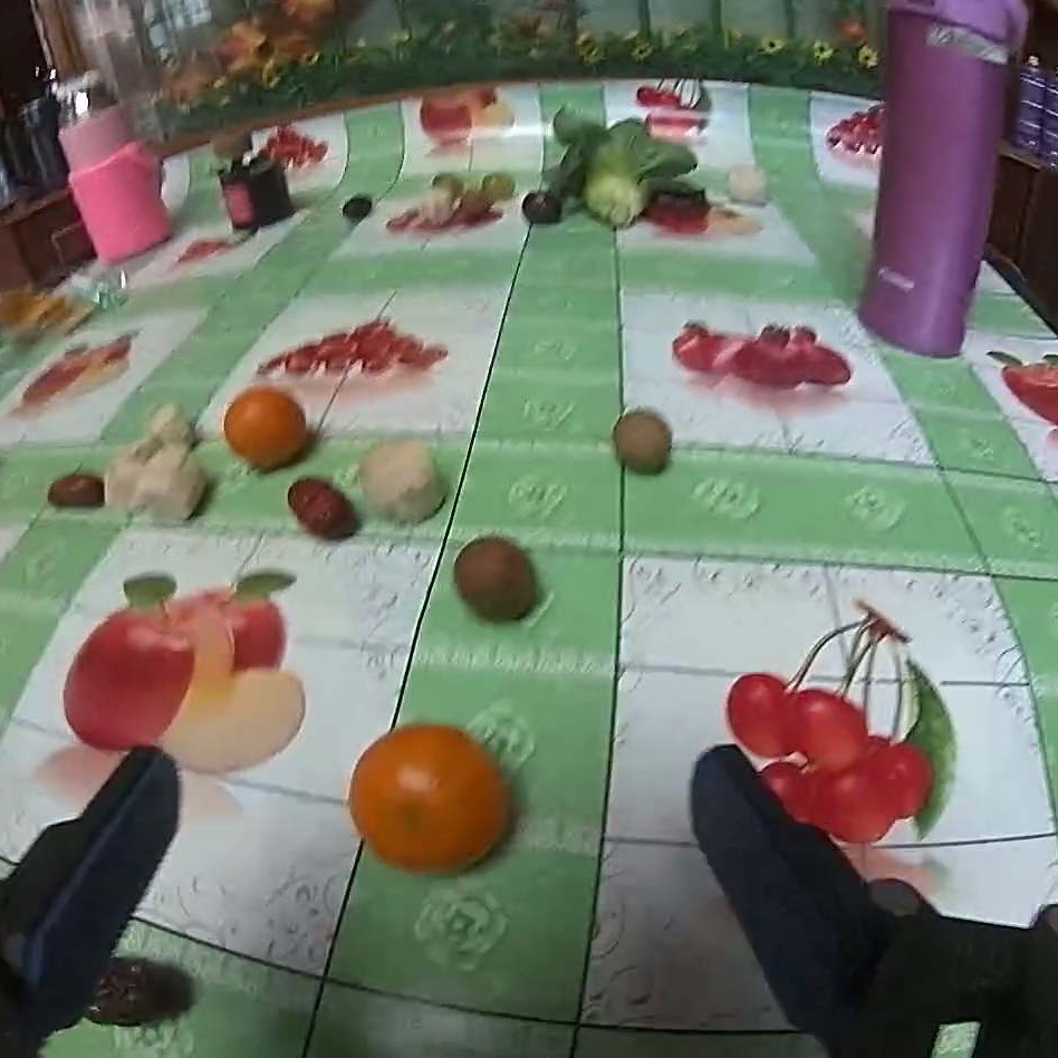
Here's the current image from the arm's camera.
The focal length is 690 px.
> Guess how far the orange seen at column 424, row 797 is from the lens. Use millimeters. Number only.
136
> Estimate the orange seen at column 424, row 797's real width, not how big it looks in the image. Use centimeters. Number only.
3.5
